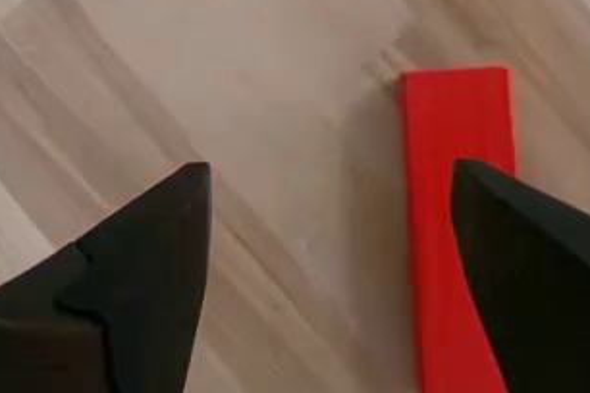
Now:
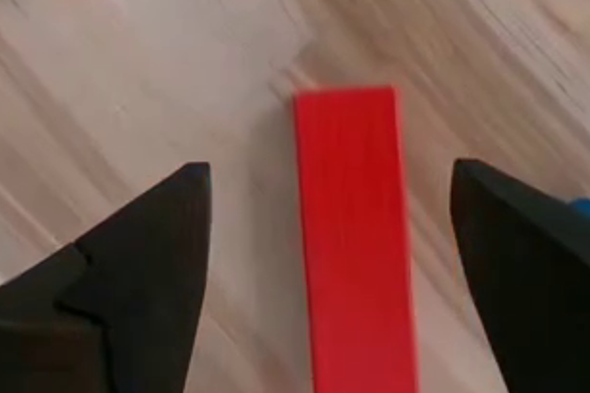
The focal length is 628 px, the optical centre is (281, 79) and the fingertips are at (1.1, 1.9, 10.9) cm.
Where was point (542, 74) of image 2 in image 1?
out of view
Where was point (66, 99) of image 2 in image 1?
[151, 80]
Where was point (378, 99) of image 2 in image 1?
[490, 81]
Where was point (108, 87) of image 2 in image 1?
[197, 69]
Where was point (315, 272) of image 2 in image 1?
[421, 265]
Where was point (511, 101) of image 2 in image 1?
out of view
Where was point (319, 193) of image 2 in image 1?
[431, 174]
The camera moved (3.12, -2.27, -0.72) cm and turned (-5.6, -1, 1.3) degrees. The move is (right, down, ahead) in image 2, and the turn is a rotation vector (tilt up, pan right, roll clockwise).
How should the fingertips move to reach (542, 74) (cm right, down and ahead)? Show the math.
Match in image 1: out of view, so can't triangulate
Estimated depth ≈ 17.7 cm
Right of the camera = (x - centre x) × depth / focal length = (542 - 281) × 17.7 / 628 = 7.4 cm
Down from the camera = (y - centre y) × depth / focal length = (74 - 79) × 17.7 / 628 = -0.1 cm
Offset = (right, down, depth) - fingertips = (7.4, -0.1, 17.7) - (1.1, 1.9, 10.9) = (6.3, -2.0, 6.8) cm
Is that point where the fingertips would close? no
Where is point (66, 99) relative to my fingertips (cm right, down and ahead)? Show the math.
Match in image 1: (151, 80)
Lens distortion: small
With the camera's turn undone = (151, 80) rotated by (5.6, 1, -1.3) degrees = (161, 21)
Disparity in x = 161 - 66 = 95 px
Pixels from centre = 161 - 281 = -120 px
Depth = (focal length × move right - pixels from centre × move ahead) / disparity = (628 × 3.12 - (-120) × (-0.72)) / 95 = (1959.36 - 86.4) / 95 = 1872.96 / 95 = 19.7 cm
Right of the camera = (x - centre x) × depth / focal length = (66 - 281) × 19.7 / 628 = -6.7 cm
Down from the camera = (y - centre y) × depth / focal length = (99 - 79) × 19.7 / 628 = 0.6 cm
Offset = (right, down, depth) - fingertips = (-6.7, 0.6, 19.7) - (1.1, 1.9, 10.9) = (-7.8, -1.3, 8.8) cm
Is that point where the fingertips would close? no
